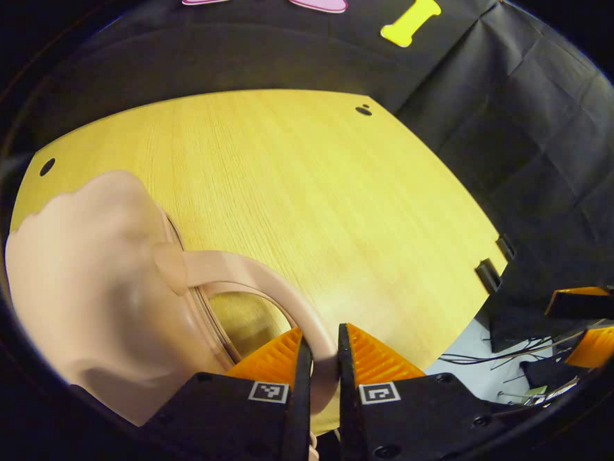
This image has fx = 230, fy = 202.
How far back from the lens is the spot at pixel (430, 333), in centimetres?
About 24.7 centimetres
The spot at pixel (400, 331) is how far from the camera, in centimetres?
About 23.9 centimetres
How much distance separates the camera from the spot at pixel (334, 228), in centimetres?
About 28.6 centimetres
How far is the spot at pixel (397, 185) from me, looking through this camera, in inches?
About 14.8 inches
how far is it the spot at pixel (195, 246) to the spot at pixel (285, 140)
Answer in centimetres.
About 23.8 centimetres
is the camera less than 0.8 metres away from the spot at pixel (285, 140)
Yep
